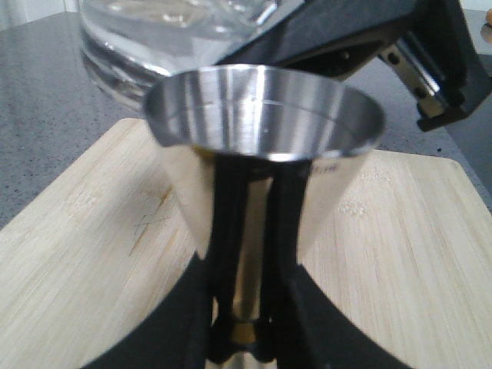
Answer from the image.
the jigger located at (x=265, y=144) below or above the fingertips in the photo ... above
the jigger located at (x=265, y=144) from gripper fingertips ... 4.2 centimeters
